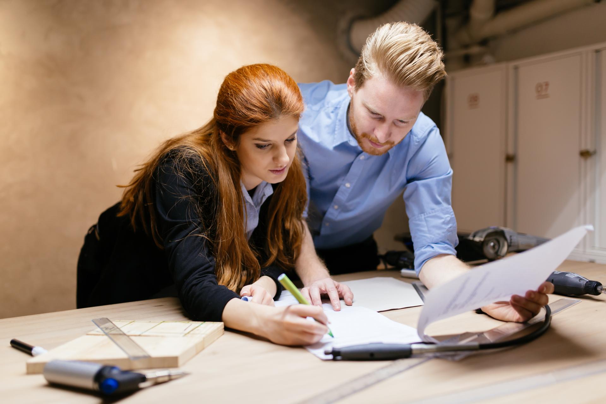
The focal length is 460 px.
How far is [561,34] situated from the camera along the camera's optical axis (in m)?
3.32

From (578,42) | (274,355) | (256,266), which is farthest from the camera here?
(578,42)

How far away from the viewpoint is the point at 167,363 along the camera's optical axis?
2.29 ft

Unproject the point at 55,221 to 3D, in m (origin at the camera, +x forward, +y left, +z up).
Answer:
(2.82, 1.53, -0.12)

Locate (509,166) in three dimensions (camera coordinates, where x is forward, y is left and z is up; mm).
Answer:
(3309, -1495, 257)

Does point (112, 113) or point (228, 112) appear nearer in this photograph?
point (228, 112)

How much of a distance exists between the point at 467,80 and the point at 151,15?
234 centimetres

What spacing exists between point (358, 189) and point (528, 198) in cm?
222

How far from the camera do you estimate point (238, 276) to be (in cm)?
109

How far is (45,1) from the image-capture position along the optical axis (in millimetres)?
2691

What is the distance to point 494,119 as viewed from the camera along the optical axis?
3359 millimetres

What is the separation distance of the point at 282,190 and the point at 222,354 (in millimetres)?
576

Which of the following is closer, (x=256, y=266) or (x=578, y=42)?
(x=256, y=266)

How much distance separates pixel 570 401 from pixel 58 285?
2.96 meters

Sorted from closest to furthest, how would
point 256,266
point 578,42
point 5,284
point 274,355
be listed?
point 274,355 < point 256,266 < point 5,284 < point 578,42

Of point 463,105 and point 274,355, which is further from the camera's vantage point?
point 463,105

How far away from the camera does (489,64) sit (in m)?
3.52

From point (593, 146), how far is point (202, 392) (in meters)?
3.00

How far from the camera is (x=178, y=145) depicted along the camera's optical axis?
111 centimetres

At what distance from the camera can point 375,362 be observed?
718 mm

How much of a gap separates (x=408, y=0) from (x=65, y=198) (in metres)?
2.85

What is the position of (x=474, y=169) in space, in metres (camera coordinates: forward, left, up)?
(3.54, -1.32, 0.25)

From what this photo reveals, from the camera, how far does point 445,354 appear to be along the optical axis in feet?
2.45
